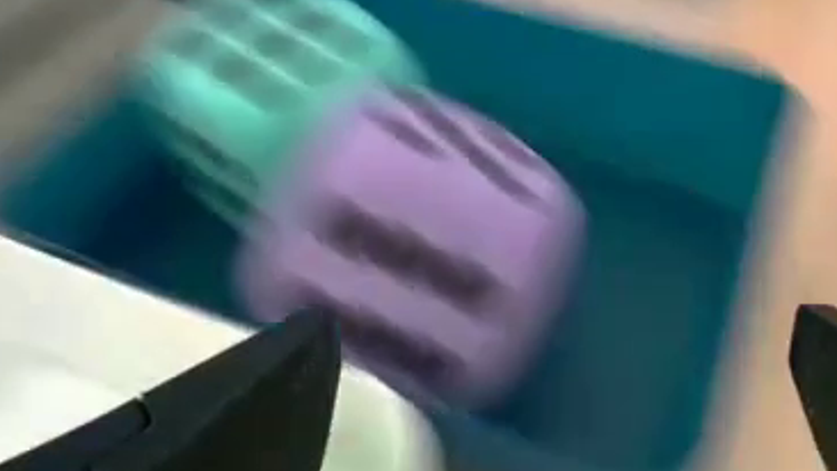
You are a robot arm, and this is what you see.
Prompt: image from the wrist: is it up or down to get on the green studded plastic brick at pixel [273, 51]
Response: In the picture, up.

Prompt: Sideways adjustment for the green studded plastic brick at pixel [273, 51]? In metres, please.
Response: From here, 0.097 meters left.

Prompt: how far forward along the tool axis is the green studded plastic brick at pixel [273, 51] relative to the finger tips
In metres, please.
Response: Around 0.177 meters to go.

